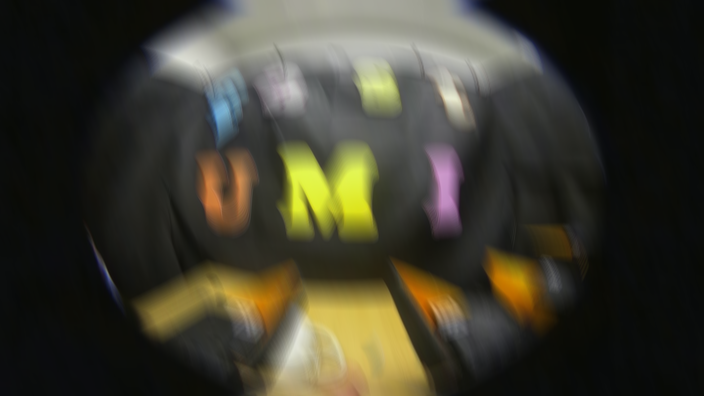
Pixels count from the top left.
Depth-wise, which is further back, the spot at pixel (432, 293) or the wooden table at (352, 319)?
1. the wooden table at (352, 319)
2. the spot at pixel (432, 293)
1.
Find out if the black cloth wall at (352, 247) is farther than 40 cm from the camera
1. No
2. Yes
2.
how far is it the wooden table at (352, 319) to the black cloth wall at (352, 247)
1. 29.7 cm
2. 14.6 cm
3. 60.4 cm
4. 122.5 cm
1.
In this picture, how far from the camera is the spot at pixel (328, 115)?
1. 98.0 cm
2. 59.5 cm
2.
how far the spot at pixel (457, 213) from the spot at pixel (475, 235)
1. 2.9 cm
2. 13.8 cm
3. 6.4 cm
2.
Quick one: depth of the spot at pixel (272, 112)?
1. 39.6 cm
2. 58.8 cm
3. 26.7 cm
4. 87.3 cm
2.
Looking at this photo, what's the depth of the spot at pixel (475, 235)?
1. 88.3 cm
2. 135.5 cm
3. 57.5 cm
3.
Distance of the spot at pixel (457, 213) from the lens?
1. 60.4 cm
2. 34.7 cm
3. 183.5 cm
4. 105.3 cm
1.
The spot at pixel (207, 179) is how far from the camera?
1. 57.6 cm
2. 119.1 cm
1.
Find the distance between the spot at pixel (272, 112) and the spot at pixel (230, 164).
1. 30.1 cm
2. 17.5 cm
1.
